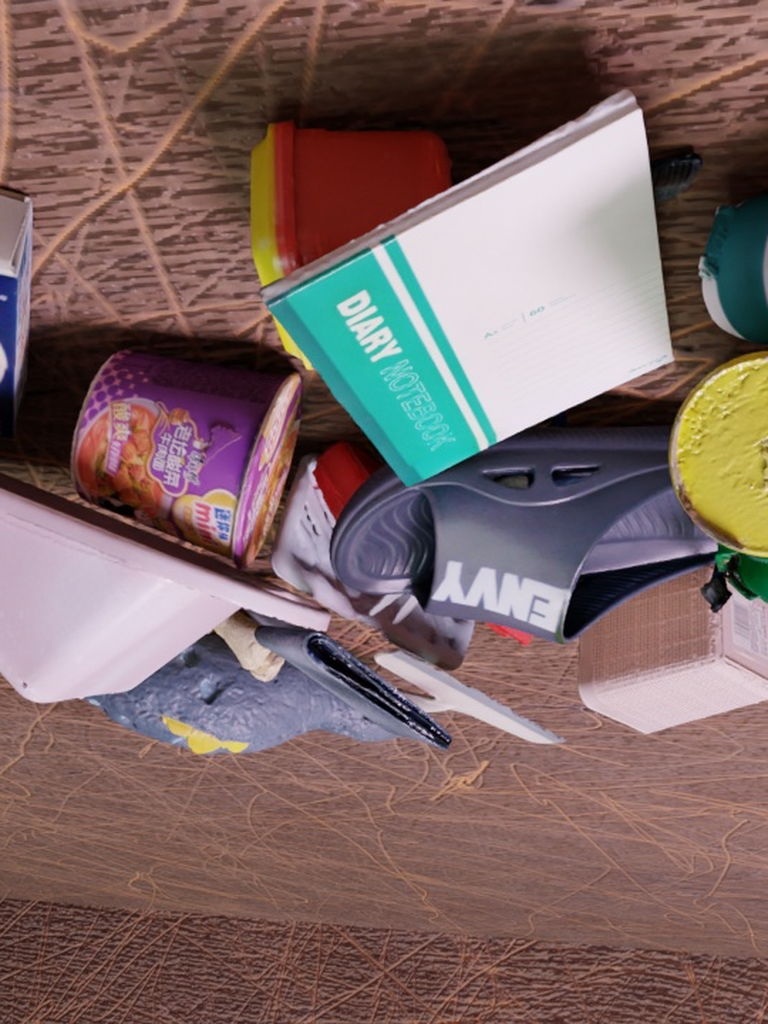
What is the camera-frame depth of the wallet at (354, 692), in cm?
82.6
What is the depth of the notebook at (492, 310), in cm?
55.3
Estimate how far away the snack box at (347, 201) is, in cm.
54.0
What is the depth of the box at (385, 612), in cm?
82.6
